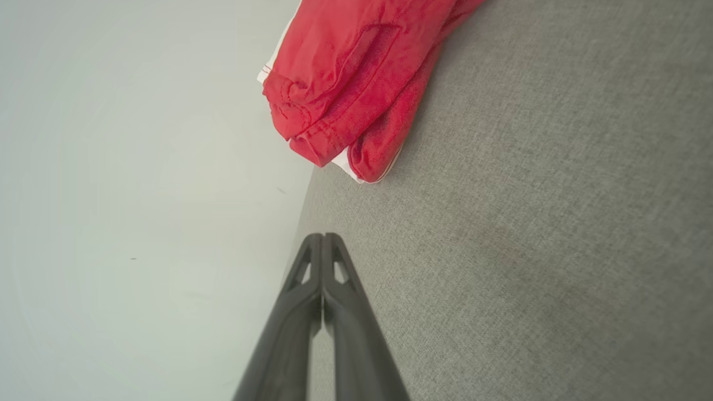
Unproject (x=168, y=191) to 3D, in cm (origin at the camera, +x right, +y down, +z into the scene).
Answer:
(-29.5, -1.5, 47.7)

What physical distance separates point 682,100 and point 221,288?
643mm

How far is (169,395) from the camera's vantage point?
2.222ft

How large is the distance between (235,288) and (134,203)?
24.1 centimetres

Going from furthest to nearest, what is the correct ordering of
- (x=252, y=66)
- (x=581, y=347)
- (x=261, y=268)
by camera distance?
(x=261, y=268), (x=252, y=66), (x=581, y=347)

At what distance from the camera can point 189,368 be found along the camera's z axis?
25.94 inches

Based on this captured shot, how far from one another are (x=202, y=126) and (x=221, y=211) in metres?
0.145

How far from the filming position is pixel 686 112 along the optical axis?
0.300 feet

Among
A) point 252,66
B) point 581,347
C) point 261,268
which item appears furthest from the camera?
point 261,268

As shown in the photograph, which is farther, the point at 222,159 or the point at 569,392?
the point at 222,159

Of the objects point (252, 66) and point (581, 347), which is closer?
point (581, 347)

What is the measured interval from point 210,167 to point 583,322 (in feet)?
1.608

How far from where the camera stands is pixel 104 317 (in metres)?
0.536

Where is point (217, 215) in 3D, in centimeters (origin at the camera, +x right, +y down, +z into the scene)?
(-23.6, 2.5, 52.0)

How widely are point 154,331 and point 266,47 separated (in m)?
0.565

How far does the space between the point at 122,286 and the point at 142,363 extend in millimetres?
213

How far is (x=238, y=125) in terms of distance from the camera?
46.7 centimetres

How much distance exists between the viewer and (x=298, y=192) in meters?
0.552

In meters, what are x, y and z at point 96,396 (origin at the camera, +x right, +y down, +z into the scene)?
(-0.556, 0.421, 0.608)

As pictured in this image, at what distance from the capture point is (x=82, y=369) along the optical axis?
0.571 m

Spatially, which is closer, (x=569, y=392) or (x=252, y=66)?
(x=569, y=392)

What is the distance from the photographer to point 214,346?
2.138 ft

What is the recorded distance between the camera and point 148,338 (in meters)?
0.588
